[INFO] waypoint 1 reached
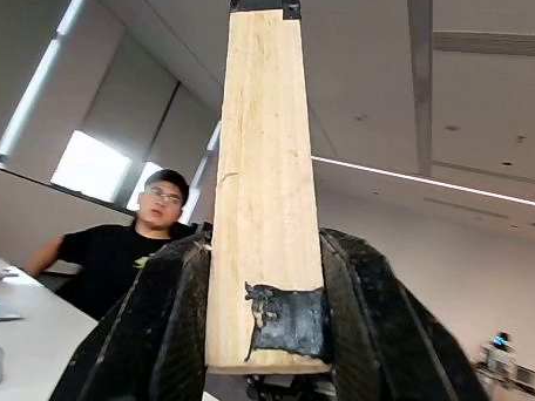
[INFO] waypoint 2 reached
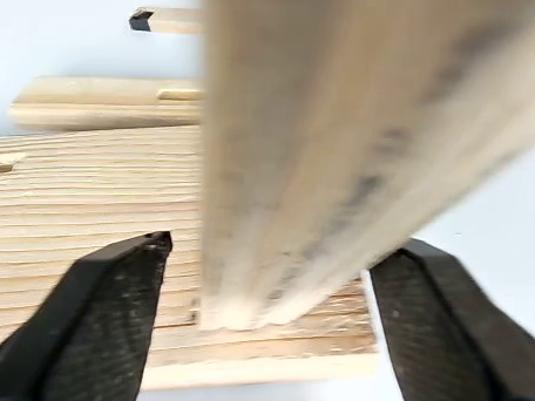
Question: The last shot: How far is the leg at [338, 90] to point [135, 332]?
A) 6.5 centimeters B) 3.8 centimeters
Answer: A) 6.5 centimeters

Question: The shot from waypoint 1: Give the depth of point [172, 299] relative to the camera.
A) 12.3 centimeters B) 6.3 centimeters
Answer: B) 6.3 centimeters

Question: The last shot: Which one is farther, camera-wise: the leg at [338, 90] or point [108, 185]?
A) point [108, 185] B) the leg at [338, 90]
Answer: A) point [108, 185]

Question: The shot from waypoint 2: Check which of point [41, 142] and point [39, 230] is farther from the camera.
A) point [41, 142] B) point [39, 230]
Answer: A) point [41, 142]

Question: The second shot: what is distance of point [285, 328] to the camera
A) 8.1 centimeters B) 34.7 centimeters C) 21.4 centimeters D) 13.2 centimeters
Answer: D) 13.2 centimeters

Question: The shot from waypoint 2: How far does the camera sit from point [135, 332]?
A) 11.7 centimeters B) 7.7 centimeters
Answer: B) 7.7 centimeters

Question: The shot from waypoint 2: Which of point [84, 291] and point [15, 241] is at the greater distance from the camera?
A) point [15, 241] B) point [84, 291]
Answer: A) point [15, 241]

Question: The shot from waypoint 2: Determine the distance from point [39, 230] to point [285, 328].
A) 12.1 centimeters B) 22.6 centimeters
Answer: A) 12.1 centimeters

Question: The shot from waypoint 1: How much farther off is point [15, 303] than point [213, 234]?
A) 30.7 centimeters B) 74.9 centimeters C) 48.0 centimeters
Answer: B) 74.9 centimeters

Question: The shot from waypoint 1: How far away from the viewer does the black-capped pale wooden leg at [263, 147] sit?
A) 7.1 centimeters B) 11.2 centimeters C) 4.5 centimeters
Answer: B) 11.2 centimeters

